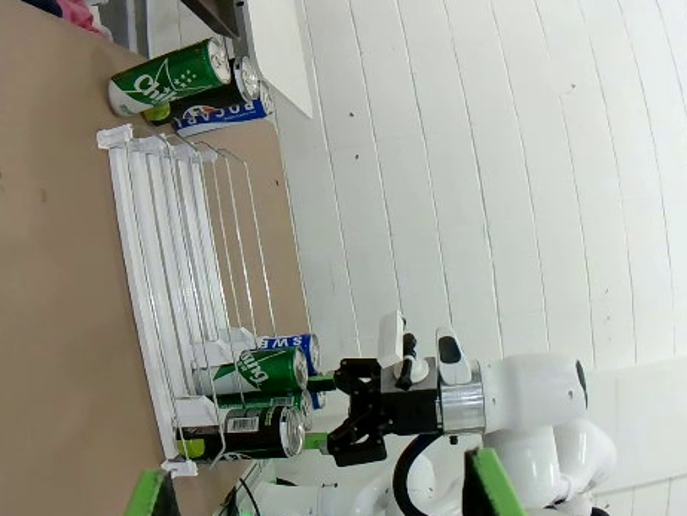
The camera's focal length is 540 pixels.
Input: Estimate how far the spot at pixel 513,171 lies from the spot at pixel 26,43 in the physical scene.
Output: 185 centimetres
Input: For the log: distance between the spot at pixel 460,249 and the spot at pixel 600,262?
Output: 56 centimetres
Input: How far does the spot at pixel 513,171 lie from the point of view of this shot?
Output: 199 centimetres
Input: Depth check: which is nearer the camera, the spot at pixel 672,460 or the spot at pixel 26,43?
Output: the spot at pixel 26,43
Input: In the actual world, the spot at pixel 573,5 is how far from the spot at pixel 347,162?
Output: 116 centimetres
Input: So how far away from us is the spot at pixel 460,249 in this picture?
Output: 204 centimetres
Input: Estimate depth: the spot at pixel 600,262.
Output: 194 centimetres
